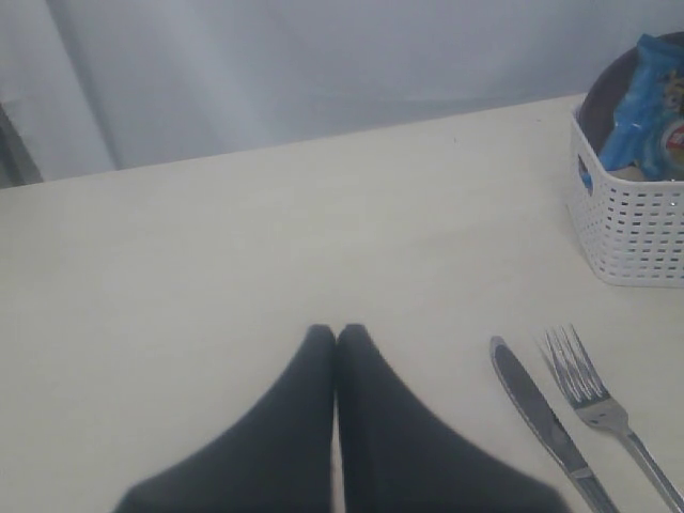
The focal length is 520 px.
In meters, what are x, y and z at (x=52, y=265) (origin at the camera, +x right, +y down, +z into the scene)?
(-0.274, 0.031, 0.506)

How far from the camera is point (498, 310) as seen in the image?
15.07 inches

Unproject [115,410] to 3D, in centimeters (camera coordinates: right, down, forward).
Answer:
(-14.9, 11.8, 35.2)

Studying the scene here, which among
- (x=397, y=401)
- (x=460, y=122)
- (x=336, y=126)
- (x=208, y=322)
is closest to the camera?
(x=397, y=401)

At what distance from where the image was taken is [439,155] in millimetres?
582

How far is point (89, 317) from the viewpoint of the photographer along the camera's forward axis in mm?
436

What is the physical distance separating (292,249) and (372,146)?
203mm

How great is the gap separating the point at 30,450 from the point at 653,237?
43.1 centimetres

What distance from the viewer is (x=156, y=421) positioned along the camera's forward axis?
13.42 inches

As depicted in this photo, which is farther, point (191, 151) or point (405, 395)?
point (191, 151)

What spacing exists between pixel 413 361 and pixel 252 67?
501 millimetres

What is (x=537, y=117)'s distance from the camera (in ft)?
2.06

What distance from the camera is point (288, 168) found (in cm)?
60.6

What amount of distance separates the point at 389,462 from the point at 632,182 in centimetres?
35.2

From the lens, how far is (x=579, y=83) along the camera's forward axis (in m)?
0.75

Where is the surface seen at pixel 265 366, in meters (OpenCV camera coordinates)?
(-0.052, 0.093, 0.367)

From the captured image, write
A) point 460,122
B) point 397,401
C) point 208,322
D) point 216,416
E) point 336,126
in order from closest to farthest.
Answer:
point 397,401 < point 216,416 < point 208,322 < point 460,122 < point 336,126

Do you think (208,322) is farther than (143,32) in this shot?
No

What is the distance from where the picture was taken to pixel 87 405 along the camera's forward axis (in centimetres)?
36.0

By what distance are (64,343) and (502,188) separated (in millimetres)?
408

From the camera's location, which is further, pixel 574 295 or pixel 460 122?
pixel 460 122

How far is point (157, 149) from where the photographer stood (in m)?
0.77

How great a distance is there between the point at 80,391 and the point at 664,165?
45.5 centimetres
